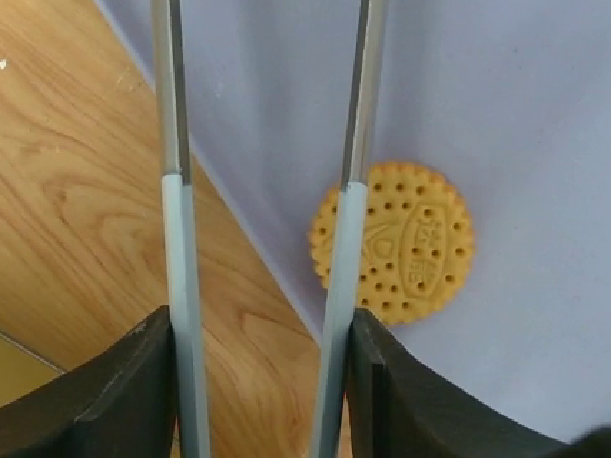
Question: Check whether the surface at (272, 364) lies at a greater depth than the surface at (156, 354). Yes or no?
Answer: yes

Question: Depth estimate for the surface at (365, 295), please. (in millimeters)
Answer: 184 millimetres

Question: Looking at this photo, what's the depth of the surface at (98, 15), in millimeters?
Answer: 187 millimetres

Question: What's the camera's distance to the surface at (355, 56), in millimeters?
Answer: 177 millimetres

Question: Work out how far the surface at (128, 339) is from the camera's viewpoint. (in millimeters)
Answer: 115 millimetres

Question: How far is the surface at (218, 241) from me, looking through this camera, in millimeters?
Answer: 198 millimetres

